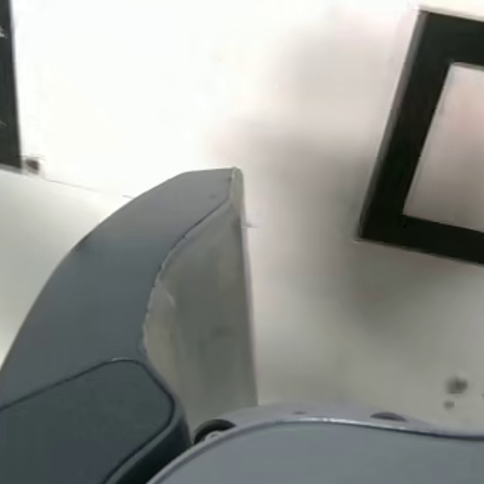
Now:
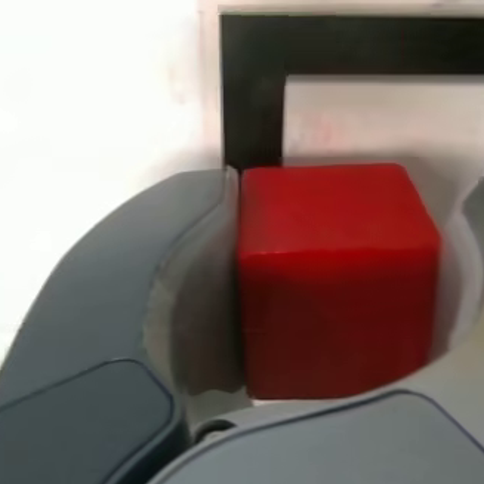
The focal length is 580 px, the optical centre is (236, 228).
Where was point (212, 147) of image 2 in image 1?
[385, 103]
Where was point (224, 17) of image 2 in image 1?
[422, 15]
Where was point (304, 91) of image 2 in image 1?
[462, 76]
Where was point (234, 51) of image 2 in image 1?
[422, 39]
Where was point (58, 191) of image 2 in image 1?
[265, 114]
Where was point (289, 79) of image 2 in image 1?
[452, 65]
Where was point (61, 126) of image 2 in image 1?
[284, 68]
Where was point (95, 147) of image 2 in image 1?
[303, 87]
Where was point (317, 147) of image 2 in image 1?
[459, 117]
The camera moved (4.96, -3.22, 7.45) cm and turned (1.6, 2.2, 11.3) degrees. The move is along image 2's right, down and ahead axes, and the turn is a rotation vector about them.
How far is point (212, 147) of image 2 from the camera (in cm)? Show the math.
Match in image 1: (385, 103)
Lens distortion: small
Without the rotation = (385, 103) rotated by (-1.6, -2.2, -11.3) degrees = (335, 97)
Shift in x = 335 - 212 = 123 px
Pixels from centre = 335 - 236 = 99 px
Depth = (focal length * move right - pixels from centre * move ahead) / shift = (580 * 4.96 - 99 * 7.45) / 123 = (2876.8 - 737.55) / 123 = 2139.25 / 123 = 17.4 cm
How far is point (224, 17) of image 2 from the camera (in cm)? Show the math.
Match in image 1: (422, 15)
Lens distortion: small
Without the rotation = (422, 15) rotated by (-1.6, -2.2, -11.3) degrees = (353, 6)
Shift in x = 353 - 224 = 129 px
Pixels from centre = 353 - 236 = 117 px
Depth = (focal length * move right - pixels from centre * move ahead) / shift = (580 * 4.96 - 117 * 7.45) / 129 = (2876.8 - 871.65) / 129 = 2005.15 / 129 = 15.5 cm
